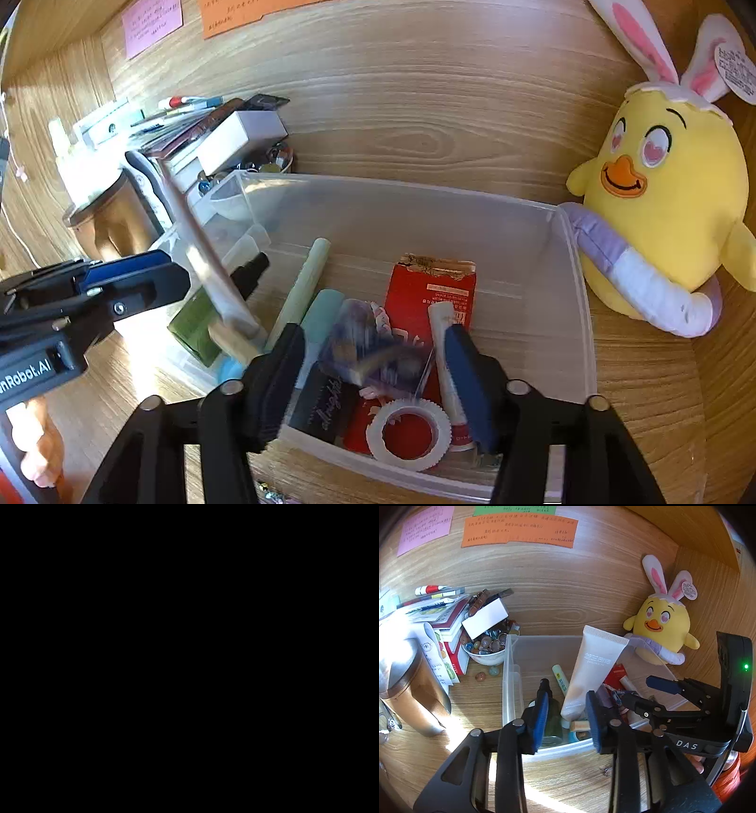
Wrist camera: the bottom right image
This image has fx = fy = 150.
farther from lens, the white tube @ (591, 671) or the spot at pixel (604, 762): spot at pixel (604, 762)
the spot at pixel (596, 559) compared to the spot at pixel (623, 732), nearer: spot at pixel (623, 732)
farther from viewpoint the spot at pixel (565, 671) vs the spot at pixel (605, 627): spot at pixel (605, 627)
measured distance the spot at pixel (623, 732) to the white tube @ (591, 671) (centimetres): 6.2
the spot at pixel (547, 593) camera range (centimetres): 27.0
